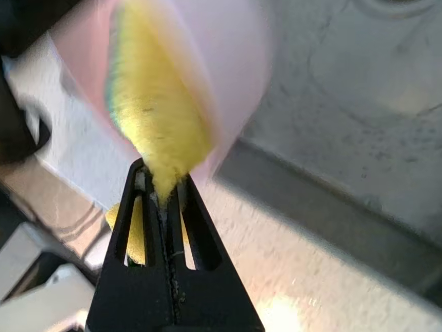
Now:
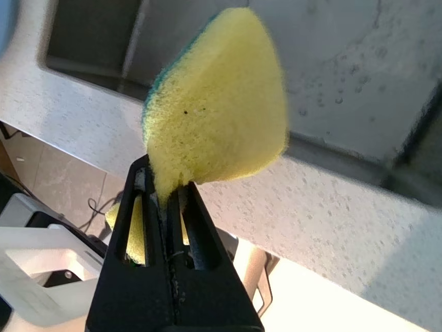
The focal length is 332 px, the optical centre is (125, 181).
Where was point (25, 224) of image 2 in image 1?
[31, 263]
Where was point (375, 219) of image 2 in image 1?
out of view
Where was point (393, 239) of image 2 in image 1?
out of view
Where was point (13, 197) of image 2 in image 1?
[19, 228]
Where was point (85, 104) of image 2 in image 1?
[117, 148]
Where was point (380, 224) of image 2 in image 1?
out of view
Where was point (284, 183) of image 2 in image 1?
[361, 305]
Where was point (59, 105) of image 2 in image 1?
[84, 141]
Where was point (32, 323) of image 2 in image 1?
out of view
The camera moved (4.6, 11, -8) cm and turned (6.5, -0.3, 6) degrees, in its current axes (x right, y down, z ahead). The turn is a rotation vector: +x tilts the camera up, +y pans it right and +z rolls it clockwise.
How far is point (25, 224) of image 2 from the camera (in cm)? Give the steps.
Same point in image 1: (31, 263)
Lens distortion: small
With the camera's turn undone = (31, 263) rotated by (-6.5, 0.3, -6) degrees = (41, 314)
Disparity in y = 314 - 224 = 90 px
Pixels from centre = 314 - 181 = 133 px
Depth = (focal length * move down - pixels from centre * move ahead) / disparity = (332 * 11 - 133 * (-8)) / 90 = (3652 - (-1064)) / 90 = 4716 / 90 = 52.4 cm
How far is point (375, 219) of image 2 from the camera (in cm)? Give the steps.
Same point in image 1: out of view, so can't triangulate
Depth by eye: about 30.2 cm
